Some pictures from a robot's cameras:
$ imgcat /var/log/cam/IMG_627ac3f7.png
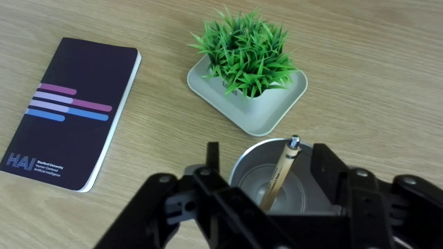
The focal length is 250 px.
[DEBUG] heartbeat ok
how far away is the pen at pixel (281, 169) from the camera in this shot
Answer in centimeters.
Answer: The depth is 21.0 cm.
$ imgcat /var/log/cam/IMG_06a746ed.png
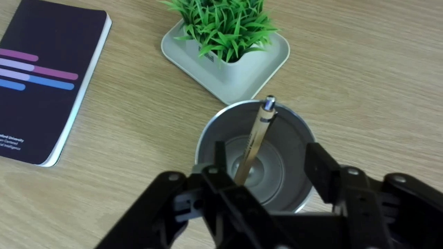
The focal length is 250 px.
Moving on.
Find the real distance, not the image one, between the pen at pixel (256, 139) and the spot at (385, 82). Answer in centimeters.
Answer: Looks like 21.6 cm.
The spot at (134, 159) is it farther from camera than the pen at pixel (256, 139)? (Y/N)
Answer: Y
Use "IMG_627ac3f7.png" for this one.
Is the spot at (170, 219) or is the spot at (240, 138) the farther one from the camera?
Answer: Farther: the spot at (240, 138)
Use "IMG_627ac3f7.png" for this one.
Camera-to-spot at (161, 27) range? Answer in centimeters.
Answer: Somewhere near 37.9 cm.
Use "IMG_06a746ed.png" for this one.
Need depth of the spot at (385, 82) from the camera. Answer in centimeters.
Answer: Approximately 30.1 cm.
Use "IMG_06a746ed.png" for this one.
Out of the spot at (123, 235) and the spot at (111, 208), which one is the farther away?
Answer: The spot at (111, 208) is the farther one.
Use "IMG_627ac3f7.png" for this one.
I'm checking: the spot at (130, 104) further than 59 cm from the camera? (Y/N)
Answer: N
